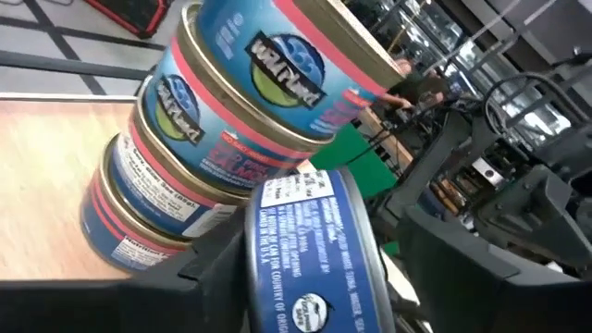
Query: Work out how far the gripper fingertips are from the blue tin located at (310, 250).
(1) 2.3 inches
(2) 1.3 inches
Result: 2
